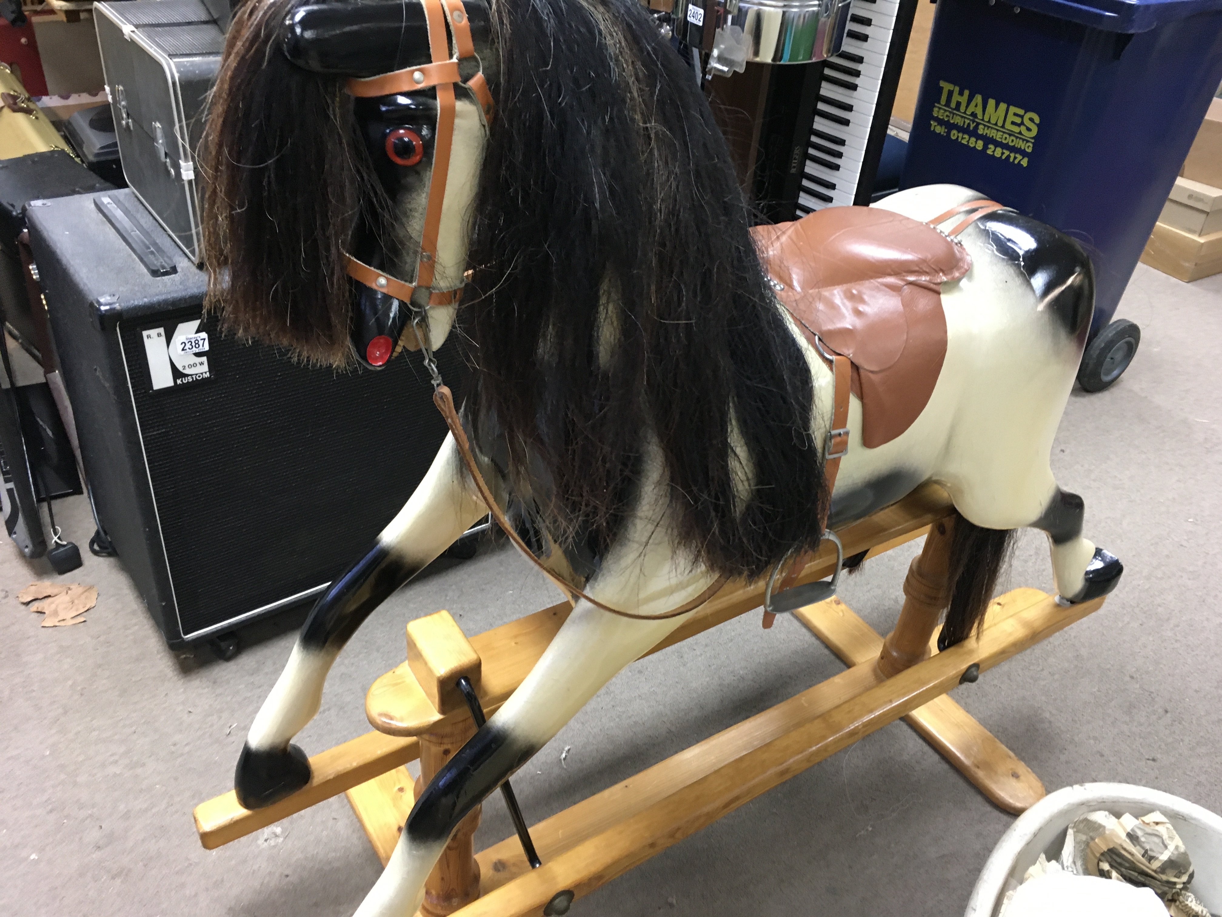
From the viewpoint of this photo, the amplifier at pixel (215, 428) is 189 centimetres away.
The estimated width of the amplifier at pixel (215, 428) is 60 centimetres.
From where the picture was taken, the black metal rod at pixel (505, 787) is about 149 centimetres away.
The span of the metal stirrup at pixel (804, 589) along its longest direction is 11 centimetres.
